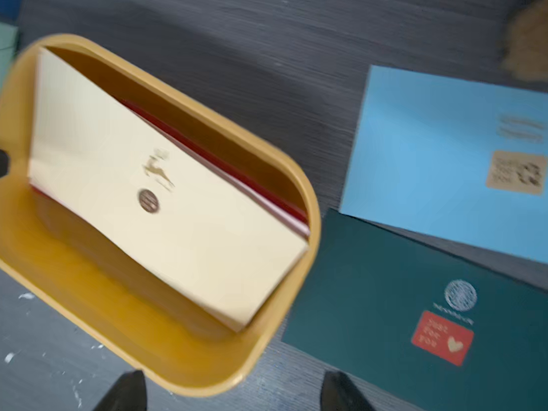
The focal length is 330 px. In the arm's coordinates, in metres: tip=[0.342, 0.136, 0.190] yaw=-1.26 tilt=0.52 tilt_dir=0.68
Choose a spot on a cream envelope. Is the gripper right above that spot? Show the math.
Cream envelope: pixel (161, 206)
Where the gripper would land: (284, 282)
Gap right in the picture ≈ -0.088 m
Gap up in the picture ≈ 0.046 m
Picture right, in the arm's axes = (cos(yaw), sin(yaw)) = (cos(-1.26), sin(-1.26)) = (0.306, -0.952)
Picture up, in the arm's axes = (-sin(yaw), cos(yaw)) = (0.952, 0.306)
Move = gap right × picture right + gap up × picture up = -0.088 × (0.306, -0.952) + 0.046 × (0.952, 0.306) = (0.017, 0.098) m
Goal = tip + move = (0.342, 0.136) + (0.017, 0.098) = (0.359, 0.234) m
Length of the move = √(0.017² + 0.098²) = 0.099 m
Lined up (within 0.02 m)? 0.099 ≥ 0.02, so no
